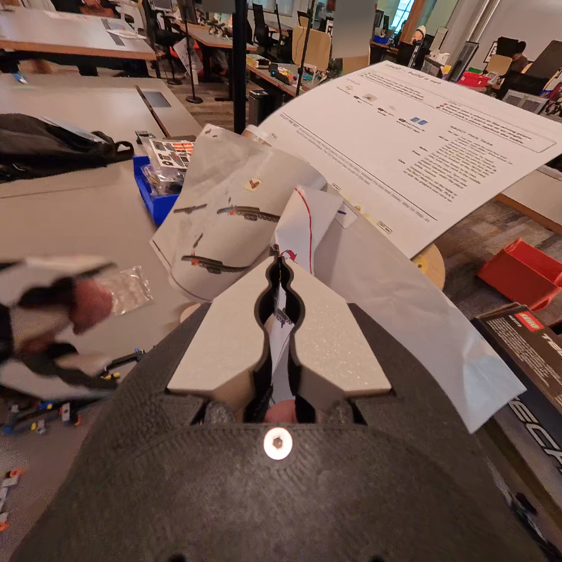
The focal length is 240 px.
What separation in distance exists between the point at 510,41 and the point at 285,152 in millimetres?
5993

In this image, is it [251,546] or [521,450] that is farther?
[521,450]

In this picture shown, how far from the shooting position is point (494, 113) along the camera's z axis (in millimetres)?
265

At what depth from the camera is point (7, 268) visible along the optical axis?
185mm

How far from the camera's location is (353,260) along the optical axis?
22.3 cm

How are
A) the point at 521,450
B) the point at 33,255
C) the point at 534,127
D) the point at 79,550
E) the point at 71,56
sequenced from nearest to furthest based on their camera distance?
the point at 79,550
the point at 521,450
the point at 534,127
the point at 33,255
the point at 71,56

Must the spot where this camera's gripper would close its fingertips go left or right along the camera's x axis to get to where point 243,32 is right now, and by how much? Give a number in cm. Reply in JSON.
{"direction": "left", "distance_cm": 13.0}

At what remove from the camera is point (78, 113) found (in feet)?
3.334

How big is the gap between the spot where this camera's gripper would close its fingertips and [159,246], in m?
0.304

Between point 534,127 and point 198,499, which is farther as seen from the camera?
point 534,127

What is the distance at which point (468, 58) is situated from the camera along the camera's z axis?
244.3 centimetres

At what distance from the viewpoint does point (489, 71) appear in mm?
3900

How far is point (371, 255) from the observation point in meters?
0.216

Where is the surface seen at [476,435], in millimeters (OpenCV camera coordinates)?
(211, 167, 255)

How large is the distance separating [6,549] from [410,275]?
0.526 metres

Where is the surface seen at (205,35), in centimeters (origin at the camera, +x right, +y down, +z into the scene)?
(-109.0, -354.5, 340.9)

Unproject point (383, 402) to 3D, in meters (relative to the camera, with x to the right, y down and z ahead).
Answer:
(0.027, 0.032, 0.062)

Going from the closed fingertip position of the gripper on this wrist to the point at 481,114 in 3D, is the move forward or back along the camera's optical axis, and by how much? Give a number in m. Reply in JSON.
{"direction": "forward", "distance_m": 0.113}

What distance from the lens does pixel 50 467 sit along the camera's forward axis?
31.4 centimetres

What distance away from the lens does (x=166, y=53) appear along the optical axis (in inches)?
162.93

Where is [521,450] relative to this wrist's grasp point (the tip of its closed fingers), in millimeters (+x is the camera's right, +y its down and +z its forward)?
(219, 170, 63)

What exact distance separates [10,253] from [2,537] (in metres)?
0.509

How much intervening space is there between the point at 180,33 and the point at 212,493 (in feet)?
18.979

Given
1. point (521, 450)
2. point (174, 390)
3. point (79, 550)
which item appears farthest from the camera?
point (521, 450)

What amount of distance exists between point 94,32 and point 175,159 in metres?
1.888

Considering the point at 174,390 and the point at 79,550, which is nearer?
the point at 79,550

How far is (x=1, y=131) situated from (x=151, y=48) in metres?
1.312
